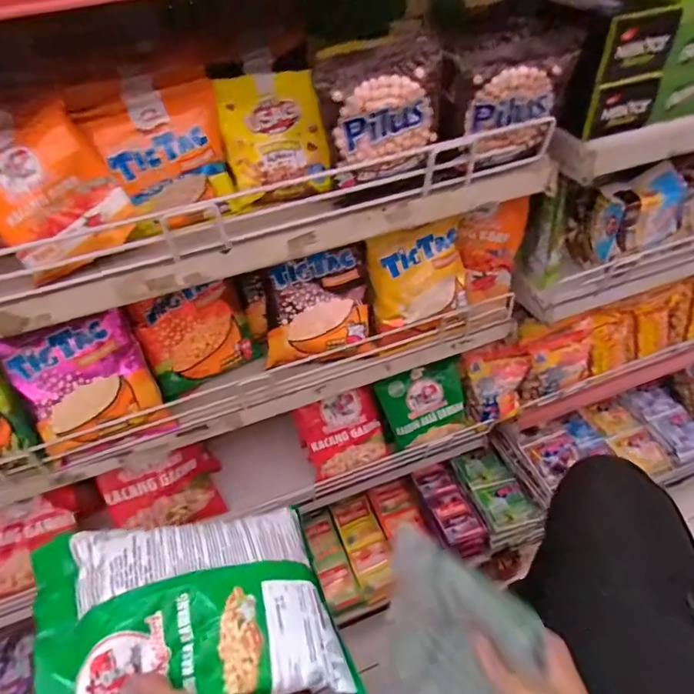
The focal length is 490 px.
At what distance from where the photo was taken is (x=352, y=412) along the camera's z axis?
0.711 m

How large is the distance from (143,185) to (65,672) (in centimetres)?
33.7

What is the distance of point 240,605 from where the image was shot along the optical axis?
33.1 cm

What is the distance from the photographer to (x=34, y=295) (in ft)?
1.218

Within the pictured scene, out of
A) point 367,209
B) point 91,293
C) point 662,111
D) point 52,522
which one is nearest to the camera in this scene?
point 91,293

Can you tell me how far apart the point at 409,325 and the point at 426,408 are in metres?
0.198

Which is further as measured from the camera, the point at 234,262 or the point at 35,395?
the point at 35,395

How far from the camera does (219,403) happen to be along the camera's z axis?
51.6 cm

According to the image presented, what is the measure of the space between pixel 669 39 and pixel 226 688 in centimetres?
60.4

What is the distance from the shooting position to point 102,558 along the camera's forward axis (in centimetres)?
34.8

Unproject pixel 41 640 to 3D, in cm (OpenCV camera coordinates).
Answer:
(-19.4, 18.6, 31.3)

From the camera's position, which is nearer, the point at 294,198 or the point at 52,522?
the point at 294,198

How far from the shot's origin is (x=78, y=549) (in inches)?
14.08

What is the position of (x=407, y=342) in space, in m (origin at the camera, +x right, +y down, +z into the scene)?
(0.069, -0.005, 0.566)

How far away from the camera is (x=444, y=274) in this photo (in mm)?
542

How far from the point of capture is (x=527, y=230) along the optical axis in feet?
1.784

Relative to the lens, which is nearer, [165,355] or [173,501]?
[165,355]

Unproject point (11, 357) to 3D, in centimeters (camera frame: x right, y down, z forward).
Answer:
(-30.6, 0.9, 44.9)

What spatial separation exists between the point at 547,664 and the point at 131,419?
409mm

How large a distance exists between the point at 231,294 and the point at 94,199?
0.635 ft

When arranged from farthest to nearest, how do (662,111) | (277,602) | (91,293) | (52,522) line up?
1. (52,522)
2. (662,111)
3. (91,293)
4. (277,602)

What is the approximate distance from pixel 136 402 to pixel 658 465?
916mm

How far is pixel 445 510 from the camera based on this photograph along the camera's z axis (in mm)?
840
